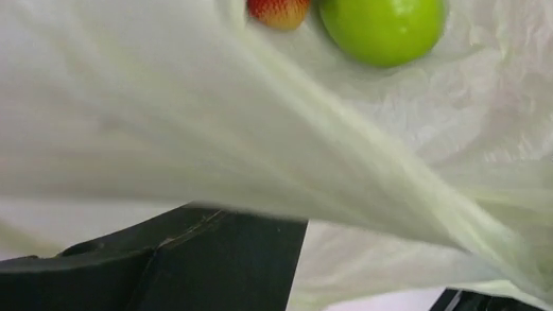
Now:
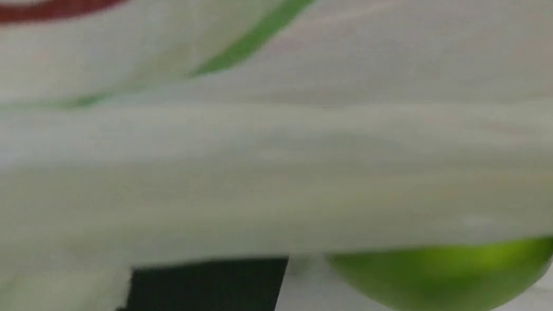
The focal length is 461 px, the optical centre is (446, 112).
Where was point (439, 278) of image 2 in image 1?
[402, 18]
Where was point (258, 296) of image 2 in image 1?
on the gripper
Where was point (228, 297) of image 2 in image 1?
on the gripper
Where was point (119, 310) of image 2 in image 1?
on the gripper
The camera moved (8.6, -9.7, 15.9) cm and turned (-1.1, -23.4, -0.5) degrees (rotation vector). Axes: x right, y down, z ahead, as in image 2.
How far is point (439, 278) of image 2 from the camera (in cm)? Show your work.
In image 1: (402, 18)
Lens distortion: small
Without the rotation = (402, 18) rotated by (1.1, 23.4, 0.5) degrees = (596, 4)
Parallax in y = 4 − 278 = -274 px
Pixels from centre = 4 − 112 = -108 px
Depth = (focal length × move down − pixels from centre × move ahead) ÷ parallax = (461 × (-9.7) − (-108) × 15.9) ÷ (-274) = (-4471.7 − (-1717.2)) ÷ (-274) = -2754.5 ÷ (-274) = 10.1 cm
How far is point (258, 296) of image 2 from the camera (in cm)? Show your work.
In image 1: it moves with the camera, so can't triangulate
Estimated depth ≈ 11.1 cm
